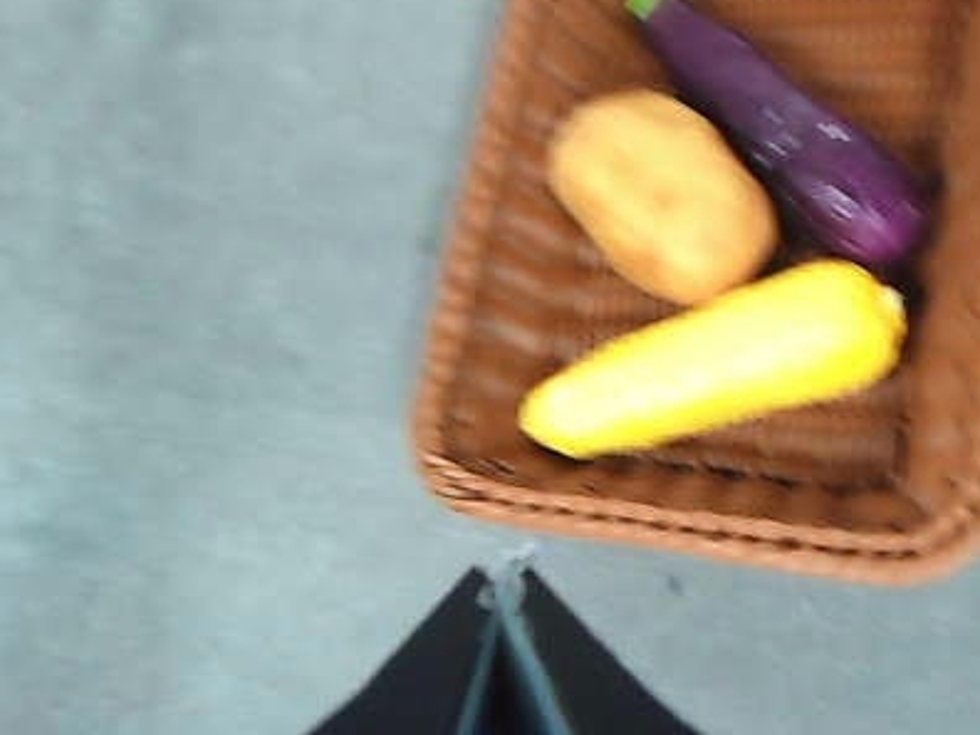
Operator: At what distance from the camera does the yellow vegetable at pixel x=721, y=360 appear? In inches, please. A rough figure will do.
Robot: 15 in
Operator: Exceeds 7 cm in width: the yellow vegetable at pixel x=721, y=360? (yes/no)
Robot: no
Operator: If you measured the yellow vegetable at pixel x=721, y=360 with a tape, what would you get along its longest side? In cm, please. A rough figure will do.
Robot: 14 cm
